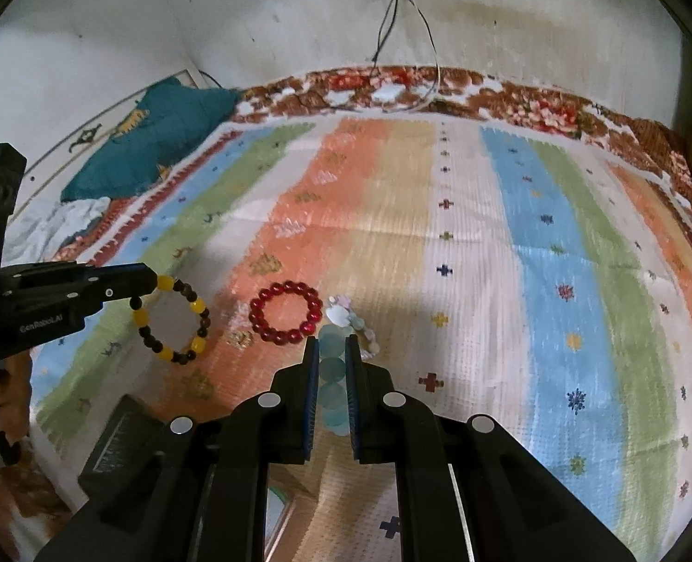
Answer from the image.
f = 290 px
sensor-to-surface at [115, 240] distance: 413 mm.
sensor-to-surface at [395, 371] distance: 215 mm.
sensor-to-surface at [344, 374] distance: 116 mm.
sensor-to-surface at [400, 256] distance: 295 mm.
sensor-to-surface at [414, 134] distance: 507 mm.
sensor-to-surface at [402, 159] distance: 442 mm.
